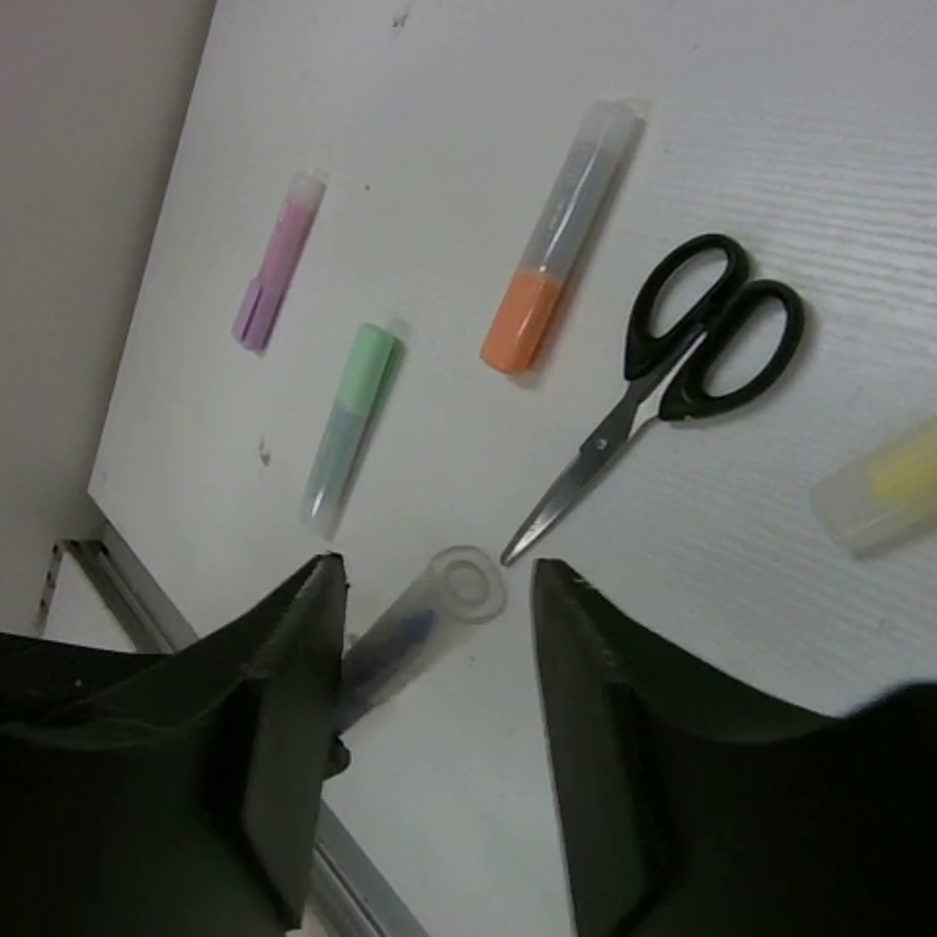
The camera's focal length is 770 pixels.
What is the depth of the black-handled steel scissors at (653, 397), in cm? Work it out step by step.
Real size ≈ 13.9 cm
Opposite edges: (521, 553), (752, 281)
Apparent size = √((752 − 521)² + (553 − 281)²) = 357 px
Depth = focal length × real size ÷ apparent size = 770 × 13.9 ÷ 357 = 30.0 cm
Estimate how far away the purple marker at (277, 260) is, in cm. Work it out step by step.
Real size ≈ 11.6 cm
Opposite edges: (245, 345), (311, 174)
Apparent size = √((311 − 245)² + (345 − 174)²) = 183 px
Depth = focal length × real size ÷ apparent size = 770 × 11.6 ÷ 183 = 48.8 cm
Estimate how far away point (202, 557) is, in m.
0.532
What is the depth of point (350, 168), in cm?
46.0
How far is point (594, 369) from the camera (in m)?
0.312
